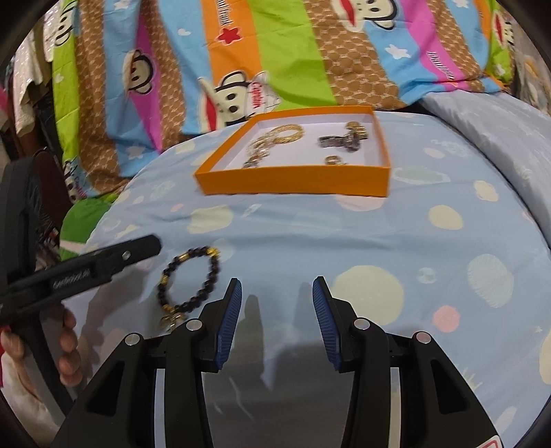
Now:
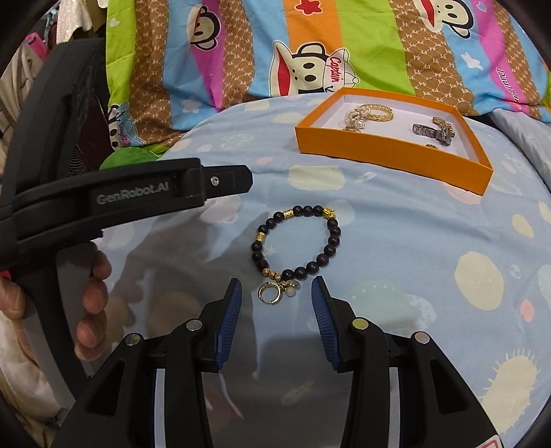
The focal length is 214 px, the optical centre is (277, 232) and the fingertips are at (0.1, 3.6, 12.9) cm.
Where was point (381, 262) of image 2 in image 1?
[250, 292]
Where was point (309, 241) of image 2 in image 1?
[197, 278]
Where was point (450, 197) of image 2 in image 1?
[342, 210]
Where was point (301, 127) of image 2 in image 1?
[200, 173]
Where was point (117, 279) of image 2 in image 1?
[83, 323]
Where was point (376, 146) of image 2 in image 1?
[266, 177]
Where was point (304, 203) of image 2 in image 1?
[196, 245]
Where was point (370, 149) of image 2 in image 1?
[261, 180]
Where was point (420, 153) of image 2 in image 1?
[309, 173]
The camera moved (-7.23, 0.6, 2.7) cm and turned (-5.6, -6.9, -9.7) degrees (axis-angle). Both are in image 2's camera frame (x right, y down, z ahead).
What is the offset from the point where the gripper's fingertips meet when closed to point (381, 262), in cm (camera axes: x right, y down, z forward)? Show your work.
In image 1: (250, 292)
Lens distortion: too large to triangulate
Estimated depth ≈ 12.2 cm
Right of the camera ≈ 6.6 cm
Down from the camera ≈ 1.9 cm
From the fingertips = (right, down, depth) - fingertips = (6.6, 1.9, 12.2) - (0.1, 3.6, 12.9) = (6.5, -1.7, -0.7) cm
Would closing now pinch that exact spot? no
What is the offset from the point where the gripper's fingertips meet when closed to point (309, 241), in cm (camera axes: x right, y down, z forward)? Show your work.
In image 1: (197, 278)
Lens distortion: too large to triangulate
Estimated depth ≈ 14.6 cm
Right of the camera = (x - centre x) * depth / focal length = (309 - 277) * 14.6 / 214 = 2.2 cm
Down from the camera = (y - centre y) * depth / focal length = (241 - 232) * 14.6 / 214 = 0.6 cm
From the fingertips = (right, down, depth) - fingertips = (2.2, 0.6, 14.6) - (0.1, 3.6, 12.9) = (2.1, -3.0, 1.7) cm
Would closing now pinch that exact spot? no
